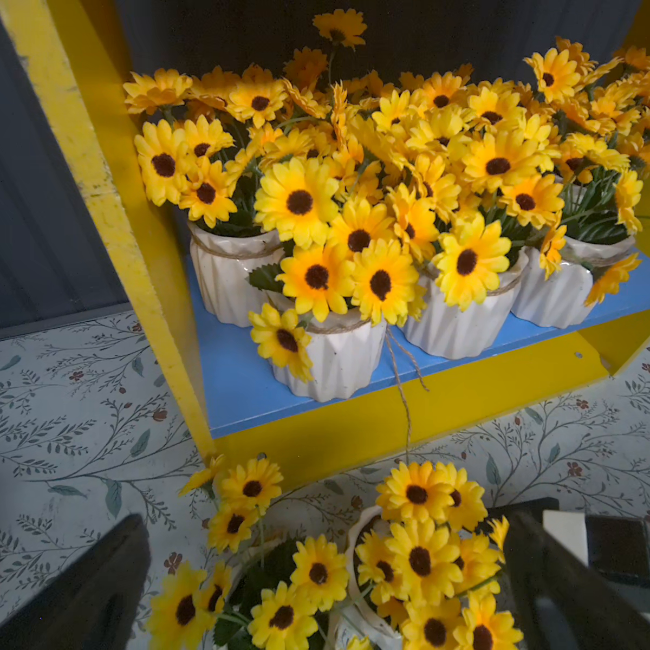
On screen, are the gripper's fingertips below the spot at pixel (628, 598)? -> No.
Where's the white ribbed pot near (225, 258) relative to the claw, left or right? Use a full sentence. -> In the photo, the white ribbed pot near (225, 258) is found to the left of the gripper.
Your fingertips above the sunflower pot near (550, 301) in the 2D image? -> No.
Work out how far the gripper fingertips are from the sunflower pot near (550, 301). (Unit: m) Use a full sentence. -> From the fingertips, the distance to the sunflower pot near (550, 301) comes to 0.29 m.
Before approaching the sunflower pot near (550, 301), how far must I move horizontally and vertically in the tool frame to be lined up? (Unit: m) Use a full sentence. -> To line the gripper up with the sunflower pot near (550, 301) in its own frame, it should move 0.19 m to the right and 0.03 m down.
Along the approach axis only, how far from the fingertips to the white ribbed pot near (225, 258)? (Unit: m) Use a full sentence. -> The forward offset of the white ribbed pot near (225, 258) from the gripper's fingertips along the gripper's pointing direction is 0.20 m.
